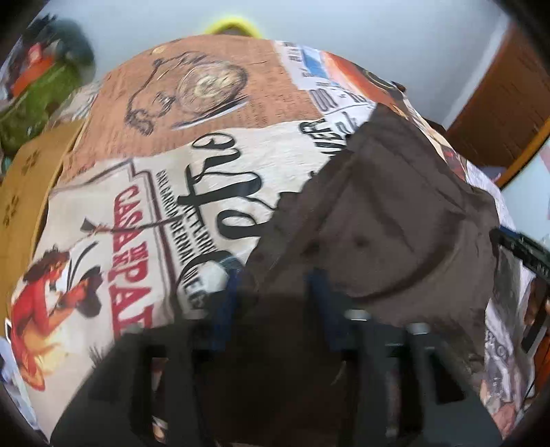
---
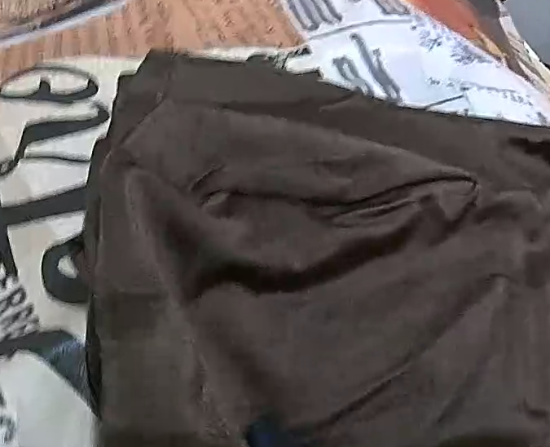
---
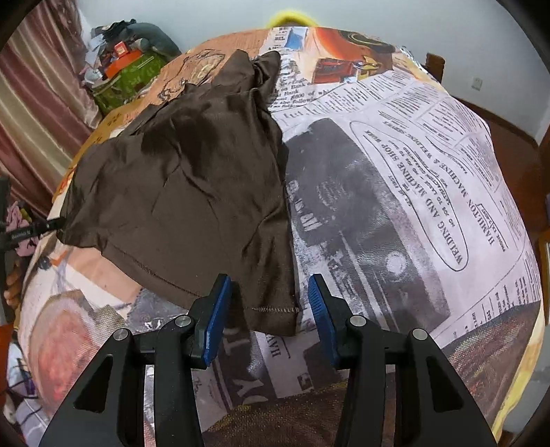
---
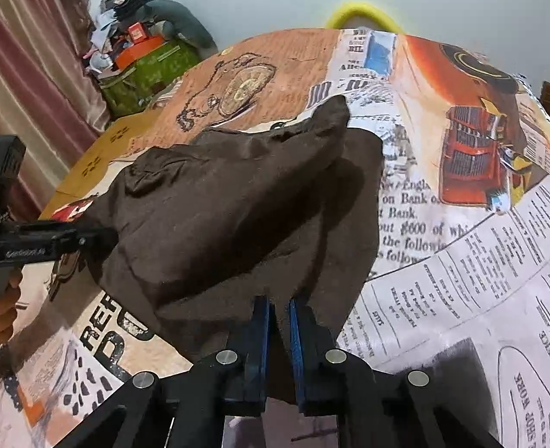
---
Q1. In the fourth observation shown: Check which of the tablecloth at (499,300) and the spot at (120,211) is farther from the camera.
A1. The spot at (120,211)

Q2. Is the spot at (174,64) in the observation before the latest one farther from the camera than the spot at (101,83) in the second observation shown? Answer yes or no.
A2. Yes

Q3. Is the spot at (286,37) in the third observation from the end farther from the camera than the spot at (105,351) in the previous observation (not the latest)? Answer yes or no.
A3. Yes

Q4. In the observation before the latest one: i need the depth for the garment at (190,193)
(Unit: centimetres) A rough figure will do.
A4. Around 15 cm

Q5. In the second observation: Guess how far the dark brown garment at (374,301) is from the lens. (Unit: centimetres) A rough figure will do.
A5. Around 14 cm

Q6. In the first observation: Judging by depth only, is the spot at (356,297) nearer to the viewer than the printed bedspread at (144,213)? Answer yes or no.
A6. Yes

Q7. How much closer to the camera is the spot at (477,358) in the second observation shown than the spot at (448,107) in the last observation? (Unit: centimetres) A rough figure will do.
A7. 14 cm

